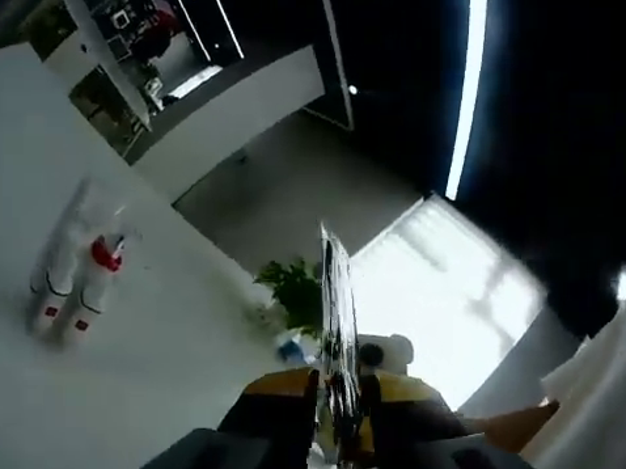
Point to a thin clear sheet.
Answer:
(335, 309)

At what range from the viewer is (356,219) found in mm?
2916

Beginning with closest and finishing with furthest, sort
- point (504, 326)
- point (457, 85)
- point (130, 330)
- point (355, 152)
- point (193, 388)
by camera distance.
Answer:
point (130, 330)
point (193, 388)
point (457, 85)
point (504, 326)
point (355, 152)

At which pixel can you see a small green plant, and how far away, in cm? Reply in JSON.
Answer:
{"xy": [296, 290], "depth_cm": 108.3}

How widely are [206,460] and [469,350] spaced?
272.2cm

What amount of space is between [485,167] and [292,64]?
2273 millimetres

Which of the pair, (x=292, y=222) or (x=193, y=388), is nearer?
(x=193, y=388)

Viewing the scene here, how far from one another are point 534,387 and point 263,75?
13.705ft

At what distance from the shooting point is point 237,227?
3134mm

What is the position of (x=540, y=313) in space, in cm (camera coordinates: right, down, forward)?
(233.5, 81.9, 207.1)

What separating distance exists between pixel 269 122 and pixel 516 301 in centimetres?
329.6

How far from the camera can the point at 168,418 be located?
28.0cm

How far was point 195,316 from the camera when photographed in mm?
626

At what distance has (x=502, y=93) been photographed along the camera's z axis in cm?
165.0

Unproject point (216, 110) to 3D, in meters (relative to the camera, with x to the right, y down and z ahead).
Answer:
(-0.987, -1.226, 2.456)

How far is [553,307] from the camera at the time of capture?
2.06 m

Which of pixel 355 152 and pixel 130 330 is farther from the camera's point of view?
pixel 355 152

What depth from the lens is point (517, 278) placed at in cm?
230.4

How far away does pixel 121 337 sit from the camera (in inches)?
12.73
